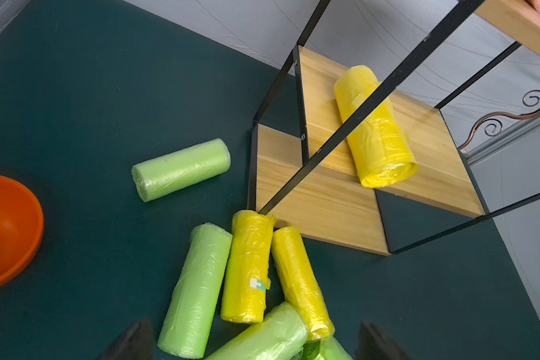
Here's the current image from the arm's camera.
Would you say the outermost yellow roll at [303, 296] is wider than 2 centimetres? Format: JSON
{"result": true}
What distance separates the light green roll at [166, 173] from the outermost yellow roll at [303, 296]? Report lengths in centimetres. Format: JSON
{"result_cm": 23.5}
Measure the light green roll at [166, 173] for me, longest side. Report lengths in centimetres. Format: JSON
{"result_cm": 13.9}
